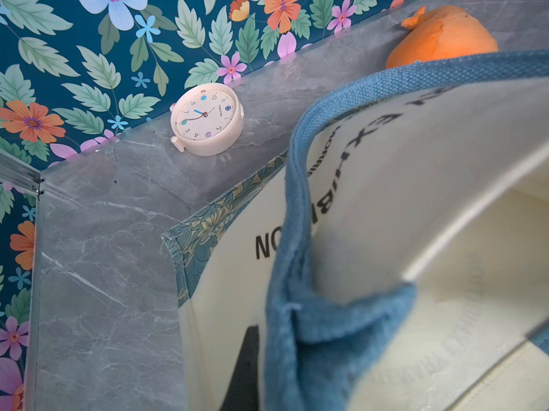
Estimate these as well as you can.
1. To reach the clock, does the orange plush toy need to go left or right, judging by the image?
left
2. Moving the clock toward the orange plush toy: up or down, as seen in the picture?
up
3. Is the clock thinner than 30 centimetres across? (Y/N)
Y
